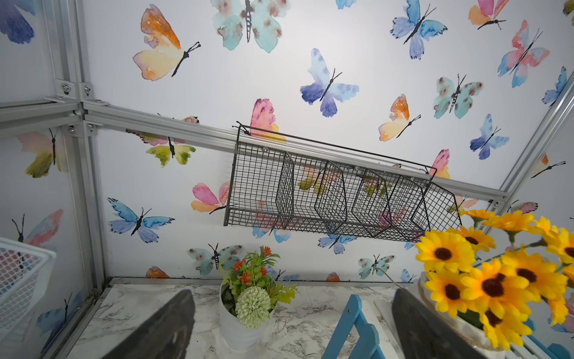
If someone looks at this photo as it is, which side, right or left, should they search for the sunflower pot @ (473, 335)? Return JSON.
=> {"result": "right"}
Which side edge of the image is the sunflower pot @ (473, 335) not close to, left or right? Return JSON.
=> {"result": "left"}
